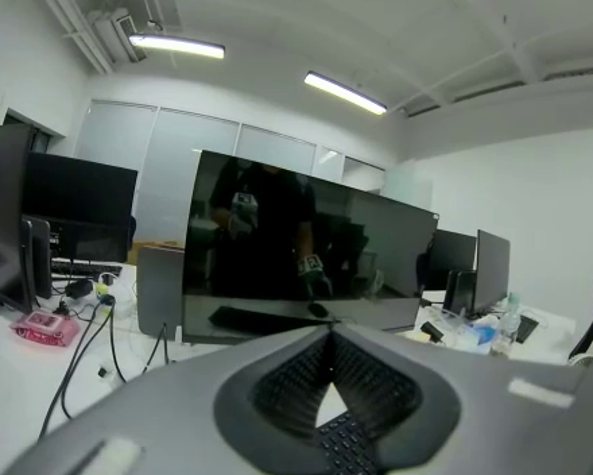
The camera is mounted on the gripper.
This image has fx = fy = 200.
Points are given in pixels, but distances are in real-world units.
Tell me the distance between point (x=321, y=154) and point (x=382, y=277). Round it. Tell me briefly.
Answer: Best guess: 2.9 metres.
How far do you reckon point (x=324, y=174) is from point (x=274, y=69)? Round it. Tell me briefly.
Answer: ~1.9 metres
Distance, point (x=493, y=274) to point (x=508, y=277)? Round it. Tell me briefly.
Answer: Straight line: 0.4 metres.
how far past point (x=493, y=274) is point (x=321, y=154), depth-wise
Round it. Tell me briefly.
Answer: Just about 2.3 metres.
